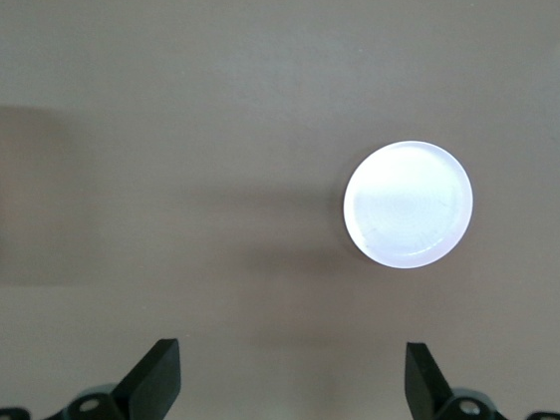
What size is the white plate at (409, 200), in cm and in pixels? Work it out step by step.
Actual size ≈ 18.4 cm
Edge pixels: (362, 250), (453, 159)
Apparent size = √((453 − 362)² + (250 − 159)²) = 129 px
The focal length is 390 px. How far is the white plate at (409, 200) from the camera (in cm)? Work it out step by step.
Distance = focal length × actual size ÷ apparent size = 390 × 18.4 ÷ 129 = 55.6 cm
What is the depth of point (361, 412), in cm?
63.8
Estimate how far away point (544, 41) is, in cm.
52.5
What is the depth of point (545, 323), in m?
0.614
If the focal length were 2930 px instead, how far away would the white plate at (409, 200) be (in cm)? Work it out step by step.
Distance = focal length × actual size ÷ apparent size = 2930 × 18.4 ÷ 129 = 417.9 cm
